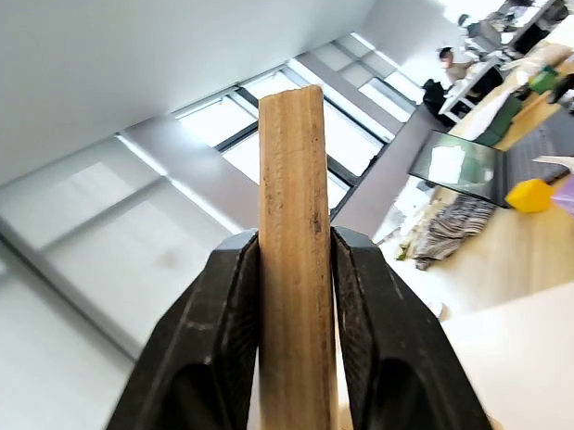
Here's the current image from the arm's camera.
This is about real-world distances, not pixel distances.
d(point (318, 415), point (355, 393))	26 mm.
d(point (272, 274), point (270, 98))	64 mm.
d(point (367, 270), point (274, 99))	70 mm.
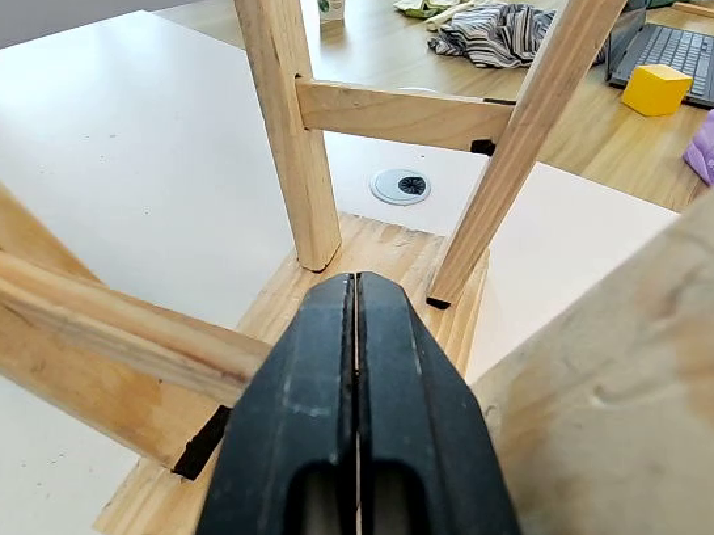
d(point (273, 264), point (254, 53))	144 mm.
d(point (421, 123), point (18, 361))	178 mm.
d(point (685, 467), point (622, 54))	658 mm.
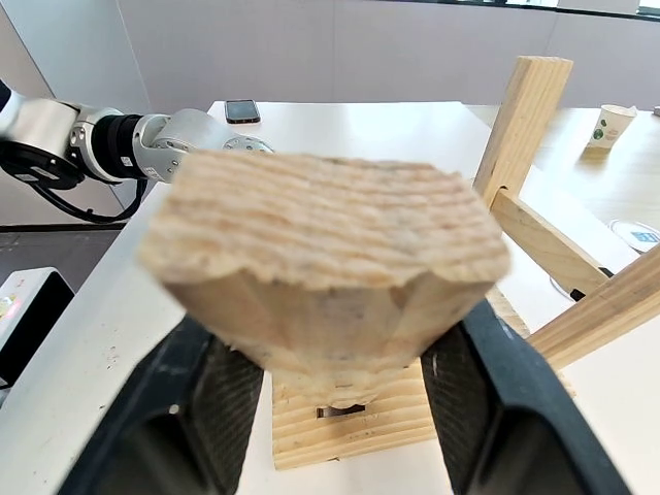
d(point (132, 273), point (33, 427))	167 mm.
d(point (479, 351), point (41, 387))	353 mm.
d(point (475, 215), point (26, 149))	389 mm.
